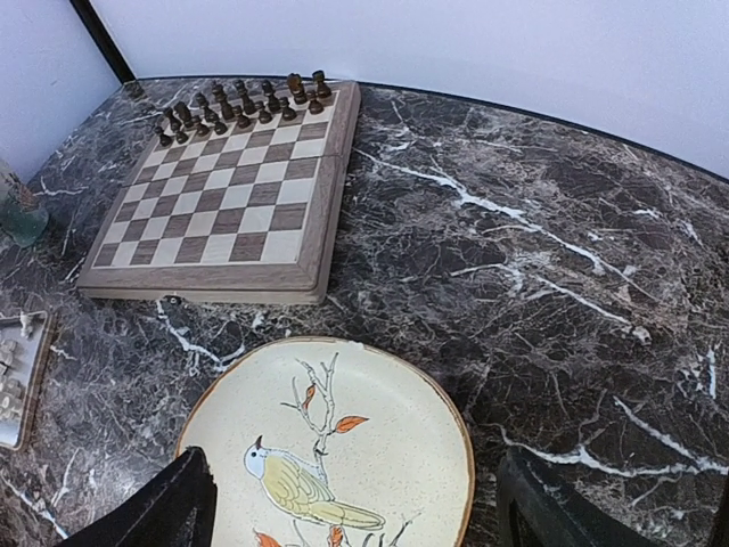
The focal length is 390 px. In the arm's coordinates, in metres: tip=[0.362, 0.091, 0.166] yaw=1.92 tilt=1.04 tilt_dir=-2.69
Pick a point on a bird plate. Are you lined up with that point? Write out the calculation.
Bird plate: pixel (335, 447)
Where the gripper would land, going straight down: (400, 488)
Gap right in the picture ≈ -0.041 m
Gap up in the picture ≈ 0.029 m
Picture right, in the arm's axes = (cos(yaw), sin(yaw)) = (cos(1.92), sin(1.92)) = (-0.342, 0.940)
Picture up, in the arm's axes = (-sin(yaw), cos(yaw)) = (-0.940, -0.342)
Move = gap right × picture right + gap up × picture up = -0.041 × (-0.342, 0.940) + 0.029 × (-0.940, -0.342) = (-0.013, -0.048) m
Target = tip + move = (0.362, 0.091) + (-0.013, -0.048) = (0.349, 0.043) m
Distance to move = √((-0.013)² + (-0.048)²) = 0.050 m
Lined up (within 0.02 m)? 0.050 ≥ 0.02, so no
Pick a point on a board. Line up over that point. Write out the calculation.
Board: pixel (223, 217)
Where the gripper would land, going straight down: (400, 488)
Gap right in the picture ≈ -0.148 m
Gap up in the picture ≈ 0.230 m
Picture right, in the arm's axes = (cos(yaw), sin(yaw)) = (cos(1.92), sin(1.92)) = (-0.342, 0.940)
Picture up, in the arm's axes = (-sin(yaw), cos(yaw)) = (-0.940, -0.342)
Move = gap right × picture right + gap up × picture up = -0.148 × (-0.342, 0.940) + 0.230 × (-0.940, -0.342) = (-0.166, -0.218) m
Target = tip + move = (0.362, 0.091) + (-0.166, -0.218) = (0.196, -0.127) m
Distance to move = √((-0.166)² + (-0.218)²) = 0.274 m
Lined up before the move (within 0.02 m)? 0.274 ≥ 0.02, so no
